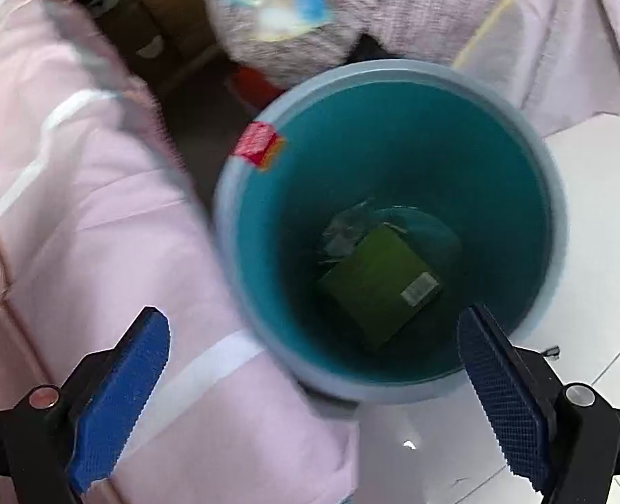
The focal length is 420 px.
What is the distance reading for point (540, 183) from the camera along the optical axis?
244 mm

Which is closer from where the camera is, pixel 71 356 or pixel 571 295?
pixel 71 356

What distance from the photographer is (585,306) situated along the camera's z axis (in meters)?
0.59

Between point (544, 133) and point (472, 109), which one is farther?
point (544, 133)

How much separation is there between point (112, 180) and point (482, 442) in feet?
2.08

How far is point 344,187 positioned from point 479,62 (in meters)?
0.18

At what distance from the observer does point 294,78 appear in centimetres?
31.9

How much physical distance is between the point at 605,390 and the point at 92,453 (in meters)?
0.74

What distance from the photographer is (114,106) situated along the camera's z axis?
0.25m

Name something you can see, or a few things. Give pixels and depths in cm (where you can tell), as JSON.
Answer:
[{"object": "crumpled clear wrapper", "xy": [347, 225]}, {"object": "round bin", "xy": [392, 232], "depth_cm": 44.3}, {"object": "flat green packet", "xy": [379, 282], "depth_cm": 43.5}]

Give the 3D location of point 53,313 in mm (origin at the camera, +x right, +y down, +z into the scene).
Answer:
(-149, 40, 211)

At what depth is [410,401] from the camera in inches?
9.00

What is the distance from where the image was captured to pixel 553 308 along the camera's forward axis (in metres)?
0.60

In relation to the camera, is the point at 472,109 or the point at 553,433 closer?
the point at 553,433

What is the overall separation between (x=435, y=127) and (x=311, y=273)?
0.20 metres

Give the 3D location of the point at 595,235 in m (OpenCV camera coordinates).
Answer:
(0.496, -0.014, 0.611)

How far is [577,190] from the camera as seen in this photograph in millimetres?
636

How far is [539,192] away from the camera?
0.806 ft
